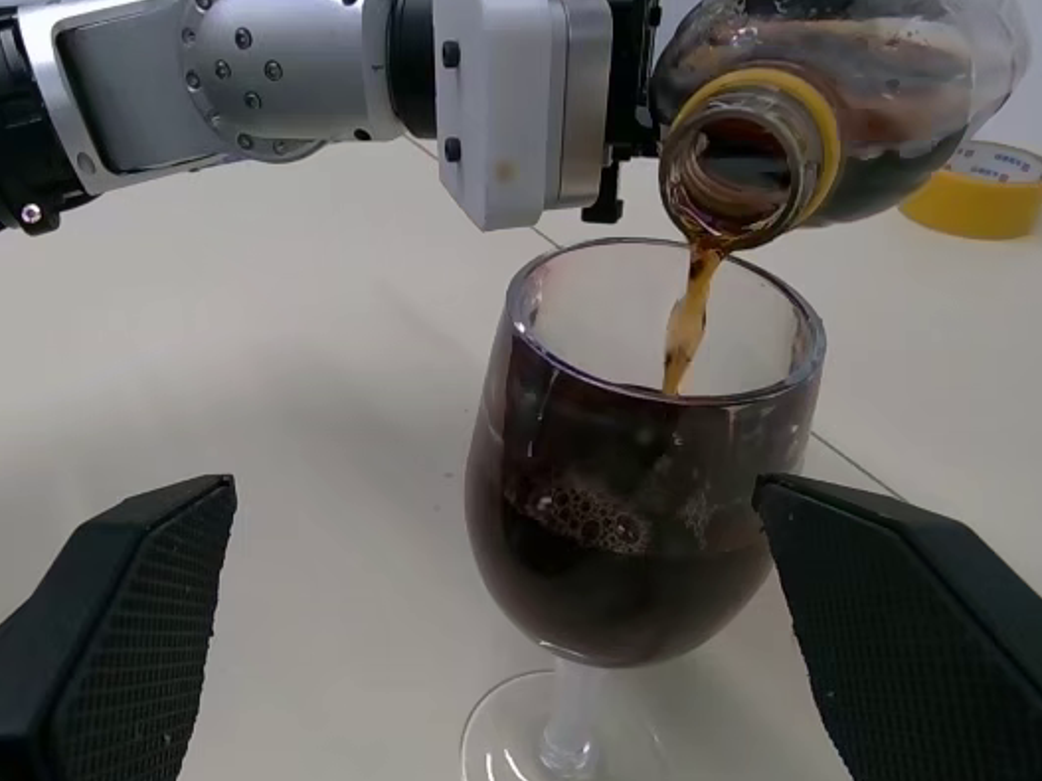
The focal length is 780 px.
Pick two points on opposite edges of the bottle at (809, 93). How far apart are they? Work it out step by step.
True size ≈ 7.0 cm
Endpoints: (663, 133), (1026, 36)
Size in pixels = √((1026 - 663)² + (133 - 36)²) = 376 px
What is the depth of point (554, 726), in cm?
25.6
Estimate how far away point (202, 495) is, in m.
0.091
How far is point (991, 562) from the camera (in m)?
0.069
